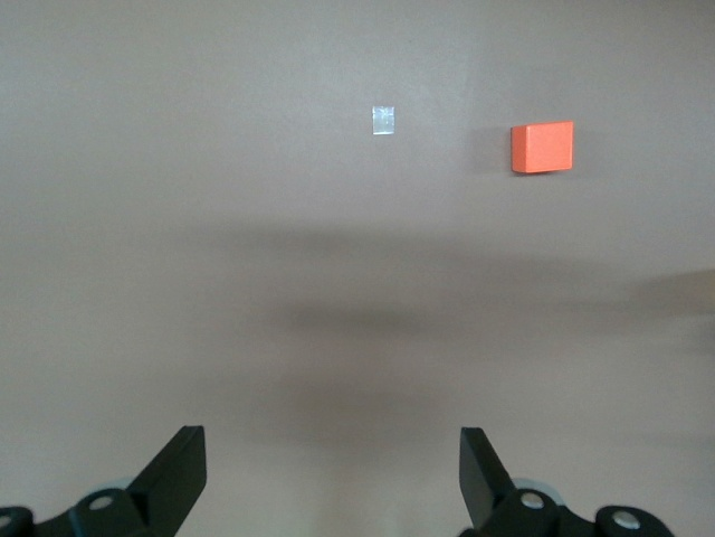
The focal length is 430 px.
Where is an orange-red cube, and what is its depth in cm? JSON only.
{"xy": [542, 145], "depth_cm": 45.5}
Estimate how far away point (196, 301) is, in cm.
55.4
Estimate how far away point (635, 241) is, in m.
0.527
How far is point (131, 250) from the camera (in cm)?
53.8
